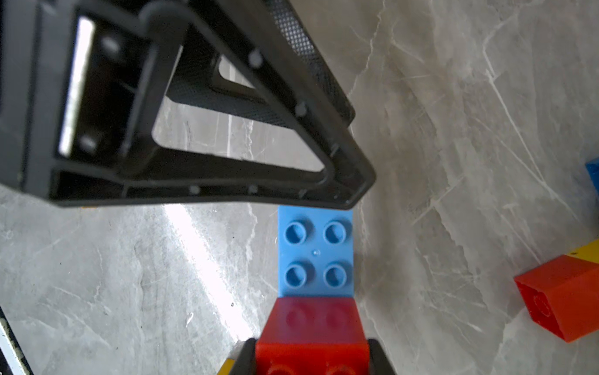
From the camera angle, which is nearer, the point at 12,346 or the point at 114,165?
the point at 114,165

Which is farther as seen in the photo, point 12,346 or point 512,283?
point 12,346

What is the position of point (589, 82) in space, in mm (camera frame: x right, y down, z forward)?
(208, -70, 201)

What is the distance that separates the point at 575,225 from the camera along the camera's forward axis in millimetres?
200

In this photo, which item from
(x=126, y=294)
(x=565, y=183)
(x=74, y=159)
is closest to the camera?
(x=74, y=159)

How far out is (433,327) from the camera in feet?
0.68

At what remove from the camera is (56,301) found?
9.36 inches

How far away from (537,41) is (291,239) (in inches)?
9.01

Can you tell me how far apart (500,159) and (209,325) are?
0.797ft

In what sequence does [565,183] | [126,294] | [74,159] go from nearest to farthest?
[74,159] < [565,183] < [126,294]

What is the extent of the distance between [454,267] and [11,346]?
13.60 inches

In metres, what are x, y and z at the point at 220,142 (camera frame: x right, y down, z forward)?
(-0.060, -0.032, 0.228)

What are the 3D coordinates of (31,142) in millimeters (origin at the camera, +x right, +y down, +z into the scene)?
(-53, -8, 60)

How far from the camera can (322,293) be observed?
0.12 metres

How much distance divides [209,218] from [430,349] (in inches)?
7.33

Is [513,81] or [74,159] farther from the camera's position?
[513,81]

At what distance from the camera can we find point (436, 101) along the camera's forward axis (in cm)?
21.2

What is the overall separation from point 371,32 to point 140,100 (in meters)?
0.20

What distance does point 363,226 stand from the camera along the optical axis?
0.21 metres

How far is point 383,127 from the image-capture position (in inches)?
8.47

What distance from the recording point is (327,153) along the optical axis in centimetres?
8.0

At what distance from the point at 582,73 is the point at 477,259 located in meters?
0.14

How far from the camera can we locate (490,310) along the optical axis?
204mm
